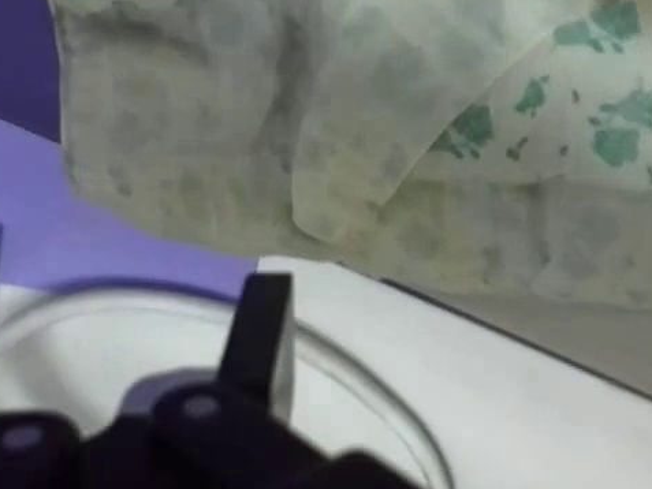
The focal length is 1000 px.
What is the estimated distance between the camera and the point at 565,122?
0.316m

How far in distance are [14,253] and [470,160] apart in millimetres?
154

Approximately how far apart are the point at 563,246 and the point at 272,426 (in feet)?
0.794

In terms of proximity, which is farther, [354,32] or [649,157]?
[649,157]

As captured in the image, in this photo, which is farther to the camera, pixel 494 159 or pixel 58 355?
pixel 58 355

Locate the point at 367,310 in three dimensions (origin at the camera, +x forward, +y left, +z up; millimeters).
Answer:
(353, -15, -23)

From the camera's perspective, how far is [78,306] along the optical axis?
342mm

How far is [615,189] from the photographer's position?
326mm

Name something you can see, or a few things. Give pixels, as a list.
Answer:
- cables (130,298)

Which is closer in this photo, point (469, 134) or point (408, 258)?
point (469, 134)

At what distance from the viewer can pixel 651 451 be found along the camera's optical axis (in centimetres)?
38.6

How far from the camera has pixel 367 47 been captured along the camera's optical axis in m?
0.294

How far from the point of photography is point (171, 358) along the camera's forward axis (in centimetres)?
36.1

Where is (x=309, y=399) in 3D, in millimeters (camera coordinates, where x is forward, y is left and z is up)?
(369, 6, -56)

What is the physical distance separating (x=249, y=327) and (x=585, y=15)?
7.80 inches

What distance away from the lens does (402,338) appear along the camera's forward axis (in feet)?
1.176

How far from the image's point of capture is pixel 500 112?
1.036 ft

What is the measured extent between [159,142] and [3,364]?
12.0cm
